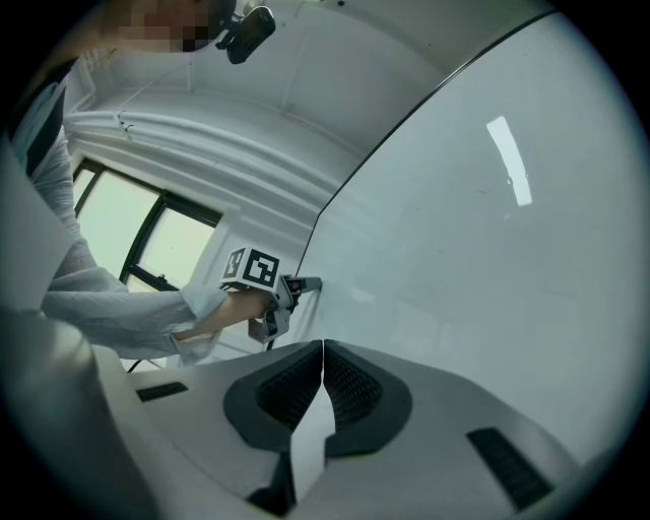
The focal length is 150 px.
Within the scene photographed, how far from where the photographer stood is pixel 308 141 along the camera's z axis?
1.55 meters

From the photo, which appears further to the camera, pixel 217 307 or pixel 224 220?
pixel 224 220

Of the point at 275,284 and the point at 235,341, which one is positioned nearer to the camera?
the point at 275,284

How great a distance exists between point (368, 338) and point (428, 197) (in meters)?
0.18

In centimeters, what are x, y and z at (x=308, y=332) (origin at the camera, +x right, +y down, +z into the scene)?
(-3.4, 15.3, 31.9)

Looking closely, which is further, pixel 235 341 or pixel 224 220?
pixel 224 220

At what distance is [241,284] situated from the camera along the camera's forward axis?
0.702 feet

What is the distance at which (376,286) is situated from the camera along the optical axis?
7.29 inches

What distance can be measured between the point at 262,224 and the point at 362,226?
1.21 m

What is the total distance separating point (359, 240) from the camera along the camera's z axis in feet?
0.92

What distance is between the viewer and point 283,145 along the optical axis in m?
1.42

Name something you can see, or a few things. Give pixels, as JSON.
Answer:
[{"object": "dark-framed window", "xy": [153, 238]}]

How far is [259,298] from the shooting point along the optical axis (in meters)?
0.24

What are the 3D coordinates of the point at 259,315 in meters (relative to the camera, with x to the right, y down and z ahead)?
(-0.111, 0.091, 0.248)

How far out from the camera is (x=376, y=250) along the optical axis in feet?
0.71

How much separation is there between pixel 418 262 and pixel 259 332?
0.28 m

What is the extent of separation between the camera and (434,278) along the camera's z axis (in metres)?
0.12

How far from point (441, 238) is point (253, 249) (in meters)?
0.24
